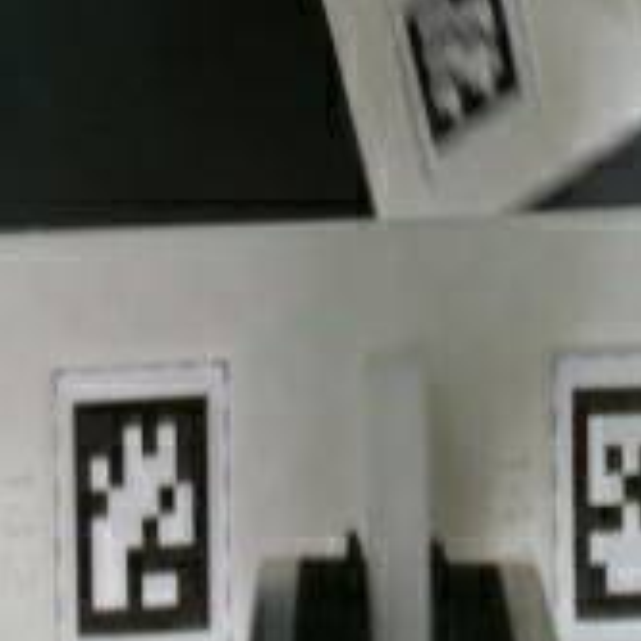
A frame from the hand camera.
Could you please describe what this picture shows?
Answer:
The picture is a blurry close-up of pale surfaces bearing black-and-white square-patterned markers, with a dark area at the upper left and what look like dark gripper fingertips on either side of a pale upright strip at the bottom.
Distance from the block located at 504,36 to pixel 74,32?
Answer:
10.4 cm
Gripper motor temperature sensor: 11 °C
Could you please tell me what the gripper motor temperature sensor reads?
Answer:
The gripper motor temperature sensor reads 11 °C.
Range to the block located at 504,36?
Answer:
12.9 cm
Pixel 82,1 is it farther from camera than pixel 470,47? Answer yes or no.
Answer:
yes
